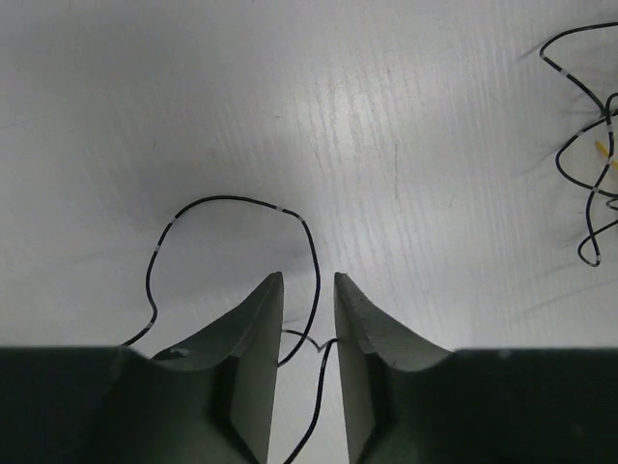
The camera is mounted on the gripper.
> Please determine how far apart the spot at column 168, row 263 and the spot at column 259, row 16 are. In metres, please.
0.107 m
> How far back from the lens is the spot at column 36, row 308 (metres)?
The camera is 0.170 m from the spot at column 36, row 308.
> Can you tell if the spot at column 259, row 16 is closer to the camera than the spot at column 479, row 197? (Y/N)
Y
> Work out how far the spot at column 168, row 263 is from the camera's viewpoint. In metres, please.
Looks like 0.169 m.
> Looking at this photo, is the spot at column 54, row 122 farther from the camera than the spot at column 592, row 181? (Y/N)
N
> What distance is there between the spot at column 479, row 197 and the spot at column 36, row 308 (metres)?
The distance is about 0.207 m.
